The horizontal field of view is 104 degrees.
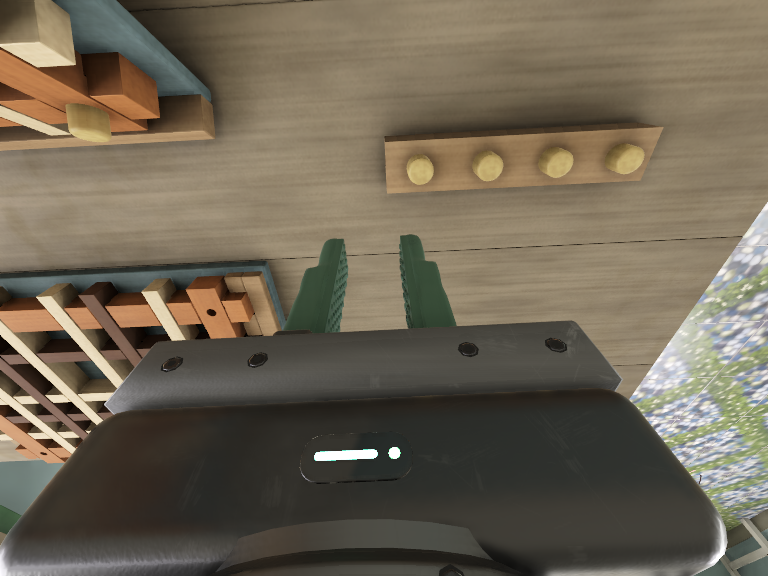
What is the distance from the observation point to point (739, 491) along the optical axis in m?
2.472

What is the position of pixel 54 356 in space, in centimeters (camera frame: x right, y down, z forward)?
(-28.7, 6.0, 26.2)

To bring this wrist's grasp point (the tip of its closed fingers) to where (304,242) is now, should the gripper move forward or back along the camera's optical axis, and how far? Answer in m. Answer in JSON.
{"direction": "forward", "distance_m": 0.071}

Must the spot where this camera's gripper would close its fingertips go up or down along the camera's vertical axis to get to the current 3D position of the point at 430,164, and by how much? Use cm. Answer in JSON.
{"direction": "up", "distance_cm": 5.1}

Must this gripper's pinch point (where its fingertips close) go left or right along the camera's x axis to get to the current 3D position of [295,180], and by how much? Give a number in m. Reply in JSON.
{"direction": "left", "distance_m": 0.055}

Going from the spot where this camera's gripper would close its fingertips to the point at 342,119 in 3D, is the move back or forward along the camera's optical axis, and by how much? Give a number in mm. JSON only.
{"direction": "forward", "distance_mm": 23}

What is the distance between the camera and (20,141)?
0.169 meters

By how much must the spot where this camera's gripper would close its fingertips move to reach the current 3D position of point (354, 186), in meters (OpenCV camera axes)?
(-0.015, -0.052, 0.047)

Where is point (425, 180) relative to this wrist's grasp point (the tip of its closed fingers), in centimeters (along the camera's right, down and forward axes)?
(3.0, -4.4, 1.3)

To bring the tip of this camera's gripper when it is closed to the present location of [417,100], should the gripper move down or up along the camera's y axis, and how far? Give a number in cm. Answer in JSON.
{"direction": "up", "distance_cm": 9.4}

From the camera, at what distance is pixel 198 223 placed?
223mm

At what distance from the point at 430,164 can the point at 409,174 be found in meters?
0.013

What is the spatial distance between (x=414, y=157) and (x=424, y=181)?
0.049 ft

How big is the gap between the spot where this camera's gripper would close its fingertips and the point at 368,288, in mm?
99

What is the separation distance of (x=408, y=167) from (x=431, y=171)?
0.044ft

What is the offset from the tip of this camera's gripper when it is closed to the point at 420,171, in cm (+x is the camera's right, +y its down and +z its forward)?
(2.7, -4.8, 1.0)

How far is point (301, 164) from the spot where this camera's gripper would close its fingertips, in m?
0.089

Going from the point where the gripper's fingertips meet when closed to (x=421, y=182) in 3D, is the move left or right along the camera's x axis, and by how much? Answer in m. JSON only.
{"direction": "right", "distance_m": 0.028}

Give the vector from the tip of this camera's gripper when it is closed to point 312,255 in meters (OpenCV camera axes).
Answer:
(-0.051, -0.007, 0.078)

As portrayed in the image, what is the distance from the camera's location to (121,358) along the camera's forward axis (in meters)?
0.265
